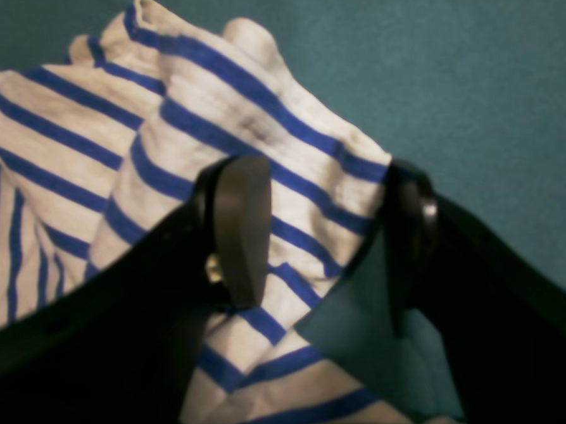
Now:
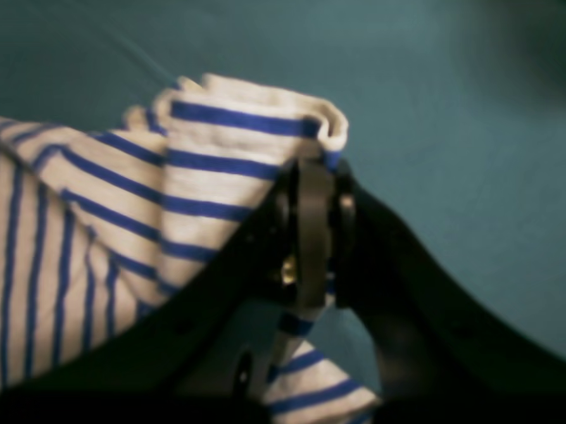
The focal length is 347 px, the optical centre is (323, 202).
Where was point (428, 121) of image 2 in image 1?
out of view
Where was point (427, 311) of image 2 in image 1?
on the gripper
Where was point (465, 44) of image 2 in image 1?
out of view
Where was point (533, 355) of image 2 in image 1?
on the gripper
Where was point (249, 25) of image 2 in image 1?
out of view
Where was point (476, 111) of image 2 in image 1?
out of view
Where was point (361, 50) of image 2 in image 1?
out of view
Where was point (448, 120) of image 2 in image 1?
out of view
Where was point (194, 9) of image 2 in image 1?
out of view
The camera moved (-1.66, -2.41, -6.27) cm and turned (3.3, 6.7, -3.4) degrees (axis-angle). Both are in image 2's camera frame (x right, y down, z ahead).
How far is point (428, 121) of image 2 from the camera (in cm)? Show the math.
Same point in image 1: out of view, so can't triangulate
Depth by eye ≈ 16.8 cm
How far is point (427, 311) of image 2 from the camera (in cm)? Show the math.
Same point in image 1: it moves with the camera, so can't triangulate
Depth by eye ≈ 6.0 cm
